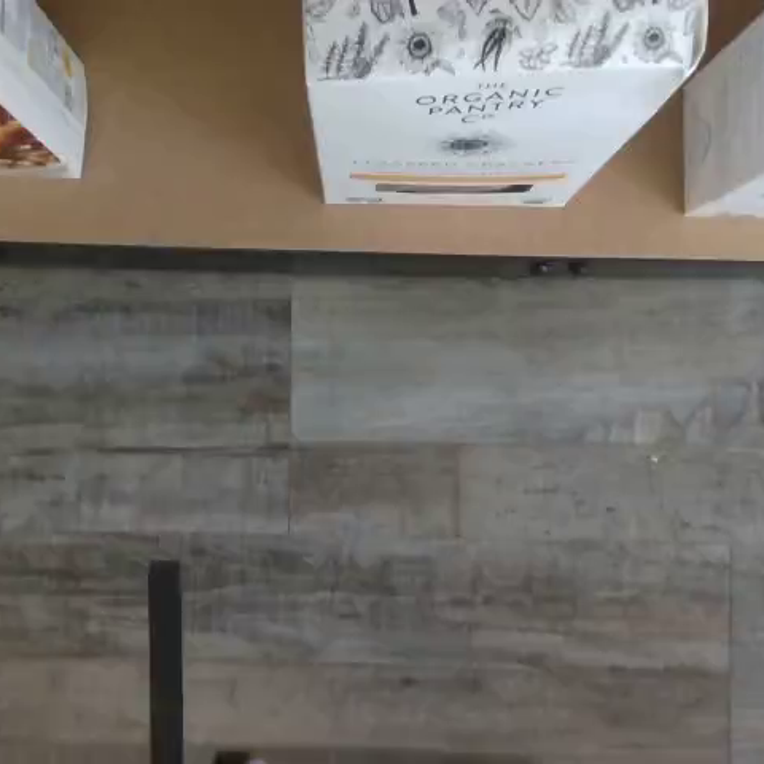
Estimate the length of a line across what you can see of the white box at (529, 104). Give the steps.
Actual size ≈ 12.1 cm
Edges: (309, 104), (664, 104)
Size in pixels = 664 - 309 = 355 px
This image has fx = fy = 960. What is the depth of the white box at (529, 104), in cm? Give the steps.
Depth = focal length · actual size / size in pixels = 960 · 12.1 / 355 = 32.7 cm
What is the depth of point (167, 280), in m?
0.557
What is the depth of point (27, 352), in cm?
55.8
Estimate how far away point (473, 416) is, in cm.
54.9
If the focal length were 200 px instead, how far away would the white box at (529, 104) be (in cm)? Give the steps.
Depth = focal length · actual size / size in pixels = 200 · 12.1 / 355 = 6.8 cm
